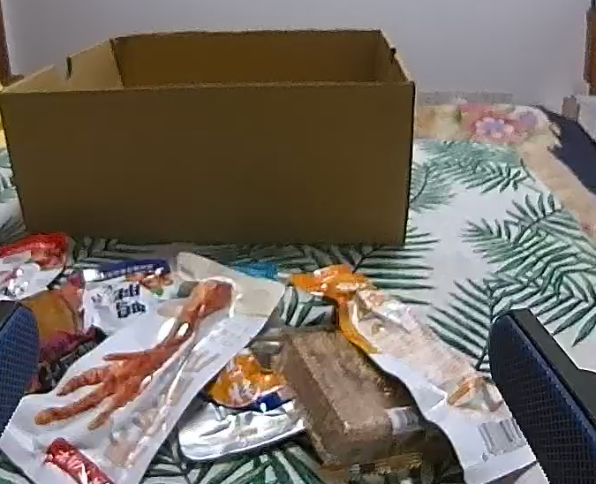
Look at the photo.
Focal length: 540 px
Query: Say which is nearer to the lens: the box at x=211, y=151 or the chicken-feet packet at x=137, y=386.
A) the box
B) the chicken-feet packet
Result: B
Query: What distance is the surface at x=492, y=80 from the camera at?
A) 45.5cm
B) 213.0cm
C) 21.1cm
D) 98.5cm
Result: B
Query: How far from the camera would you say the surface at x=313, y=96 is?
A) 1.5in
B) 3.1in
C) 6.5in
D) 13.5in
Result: D
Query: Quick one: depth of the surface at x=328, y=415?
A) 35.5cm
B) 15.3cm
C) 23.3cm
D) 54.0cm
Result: C
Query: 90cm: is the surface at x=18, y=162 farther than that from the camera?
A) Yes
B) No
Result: B
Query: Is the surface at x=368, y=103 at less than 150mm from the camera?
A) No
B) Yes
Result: A
